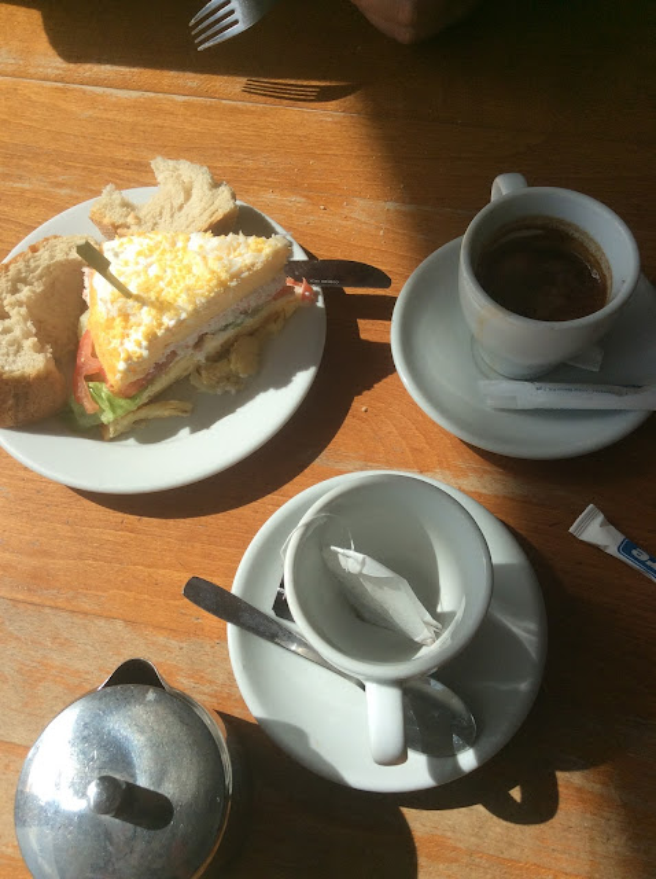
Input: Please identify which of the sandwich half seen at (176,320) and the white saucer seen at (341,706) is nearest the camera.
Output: The white saucer is closest.
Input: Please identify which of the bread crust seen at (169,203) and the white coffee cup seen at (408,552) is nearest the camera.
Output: The white coffee cup is closest.
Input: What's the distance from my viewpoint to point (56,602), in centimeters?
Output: I'd estimate 50.1 cm.
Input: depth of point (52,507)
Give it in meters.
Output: Estimated at 0.523 m.
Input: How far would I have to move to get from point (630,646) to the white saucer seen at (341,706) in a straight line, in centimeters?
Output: They're about 13.8 cm apart.
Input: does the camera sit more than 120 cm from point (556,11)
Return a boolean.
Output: False
